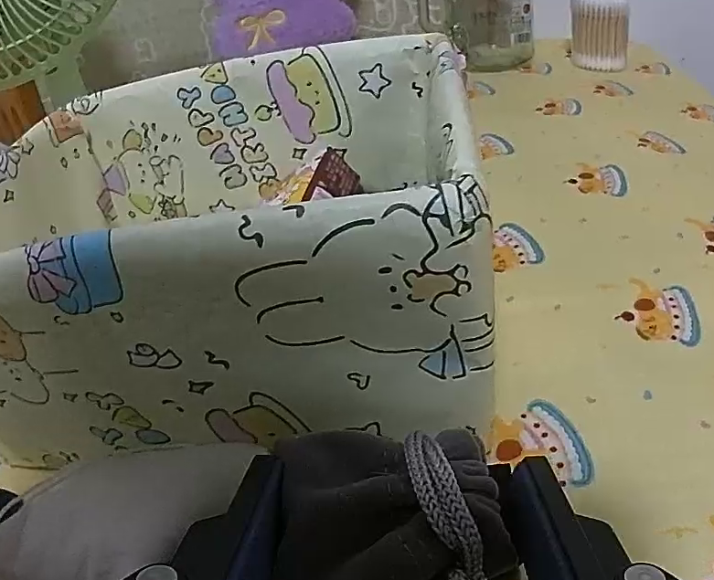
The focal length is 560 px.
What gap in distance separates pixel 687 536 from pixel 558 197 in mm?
197

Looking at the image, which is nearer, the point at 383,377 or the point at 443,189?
the point at 443,189

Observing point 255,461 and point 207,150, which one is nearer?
point 255,461

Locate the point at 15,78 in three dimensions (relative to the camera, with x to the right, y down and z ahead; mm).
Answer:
(-260, -163, 348)

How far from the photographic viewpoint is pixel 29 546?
11.2 cm

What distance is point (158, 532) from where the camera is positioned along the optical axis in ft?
0.354

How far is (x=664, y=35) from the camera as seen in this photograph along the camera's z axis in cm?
53.8

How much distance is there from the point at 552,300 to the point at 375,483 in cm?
14.5

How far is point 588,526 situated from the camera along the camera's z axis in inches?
3.30

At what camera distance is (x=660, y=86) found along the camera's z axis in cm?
41.7

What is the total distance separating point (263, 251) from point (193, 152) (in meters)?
0.166

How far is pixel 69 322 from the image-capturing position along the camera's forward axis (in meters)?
0.132

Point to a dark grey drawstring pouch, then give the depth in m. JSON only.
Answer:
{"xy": [378, 543], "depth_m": 0.098}

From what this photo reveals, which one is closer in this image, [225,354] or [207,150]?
[225,354]

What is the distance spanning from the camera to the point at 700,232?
24.5cm

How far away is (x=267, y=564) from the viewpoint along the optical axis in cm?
9.3

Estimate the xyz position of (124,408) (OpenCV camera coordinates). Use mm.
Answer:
(-69, 34, 154)

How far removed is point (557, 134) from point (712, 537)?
0.934ft
